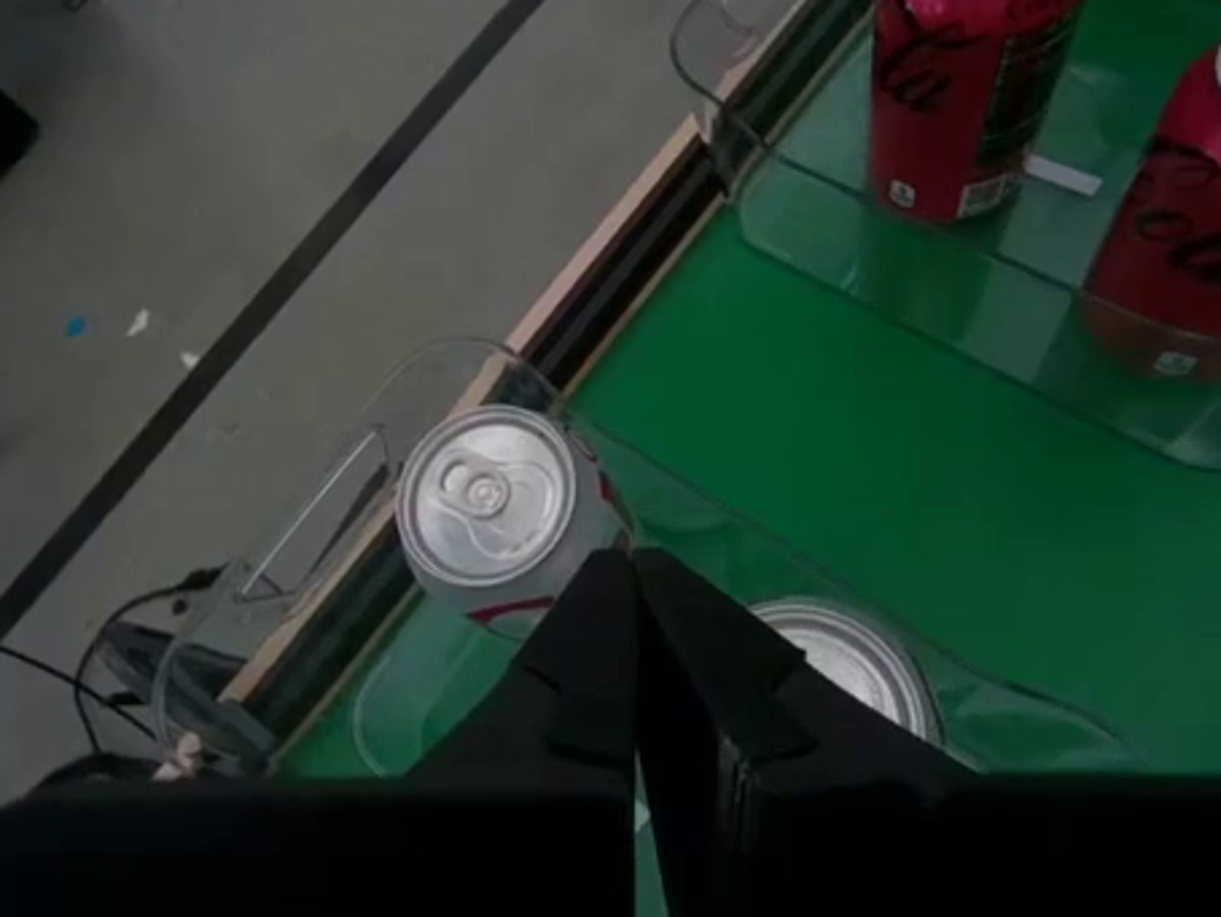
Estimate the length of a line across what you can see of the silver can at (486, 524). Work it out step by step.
Physical size: about 5.8 cm
Edge pixels: (419, 583), (580, 444)
Size in the image = sqrt((580 - 419)^2 + (583 - 444)^2) = 213 px
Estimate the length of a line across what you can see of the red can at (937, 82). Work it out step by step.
Physical size: about 5.7 cm
Edge pixels: (875, 80), (1052, 87)
Size in the image = sqrt((1052 - 875)^2 + (87 - 80)^2) = 177 px
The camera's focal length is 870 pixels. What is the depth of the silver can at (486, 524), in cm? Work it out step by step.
Depth = focal length * physical size / size in the image = 870 * 5.8 / 213 = 23.7 cm
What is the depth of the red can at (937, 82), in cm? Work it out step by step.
Depth = focal length * physical size / size in the image = 870 * 5.7 / 177 = 28.0 cm
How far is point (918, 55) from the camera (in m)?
0.280
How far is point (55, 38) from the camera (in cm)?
223.7
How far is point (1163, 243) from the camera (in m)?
0.255
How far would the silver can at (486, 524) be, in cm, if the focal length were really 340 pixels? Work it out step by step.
Depth = focal length * physical size / size in the image = 340 * 5.8 / 213 = 9.3 cm
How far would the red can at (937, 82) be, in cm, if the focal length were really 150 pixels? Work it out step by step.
Depth = focal length * physical size / size in the image = 150 * 5.7 / 177 = 4.8 cm
